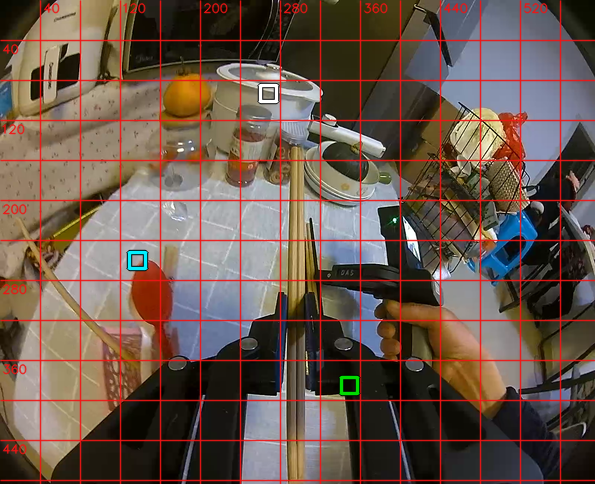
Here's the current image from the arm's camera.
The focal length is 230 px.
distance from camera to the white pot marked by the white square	337 mm
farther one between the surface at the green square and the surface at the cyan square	the surface at the cyan square
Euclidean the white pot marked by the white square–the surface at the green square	418 mm
